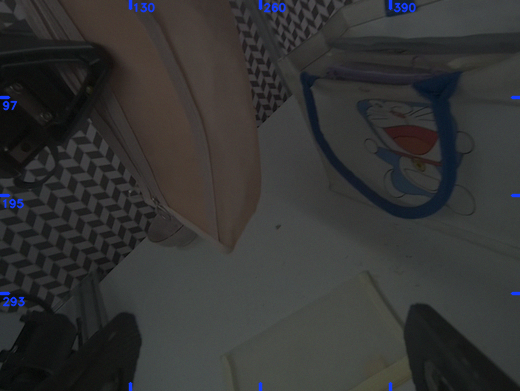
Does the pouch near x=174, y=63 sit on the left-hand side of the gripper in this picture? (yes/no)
yes
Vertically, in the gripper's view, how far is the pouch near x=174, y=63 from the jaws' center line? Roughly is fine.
6 cm up
